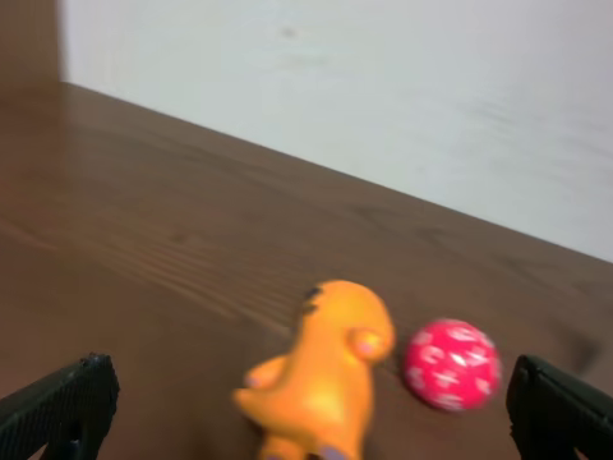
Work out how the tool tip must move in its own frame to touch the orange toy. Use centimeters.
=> 0cm to the right, 10cm down, 9cm forward.
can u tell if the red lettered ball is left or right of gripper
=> Right.
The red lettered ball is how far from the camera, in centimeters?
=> Approximately 28cm.
